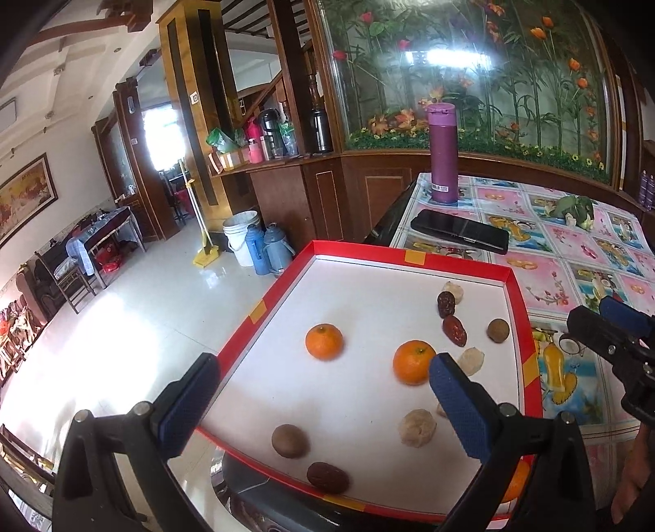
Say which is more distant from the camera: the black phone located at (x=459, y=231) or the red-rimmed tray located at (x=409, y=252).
the black phone
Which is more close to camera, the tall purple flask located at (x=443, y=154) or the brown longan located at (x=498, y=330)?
the brown longan
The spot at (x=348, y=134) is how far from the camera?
133.8cm
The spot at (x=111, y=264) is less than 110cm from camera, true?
no
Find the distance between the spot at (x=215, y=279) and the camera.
189.1cm
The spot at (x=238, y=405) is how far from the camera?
18.4cm
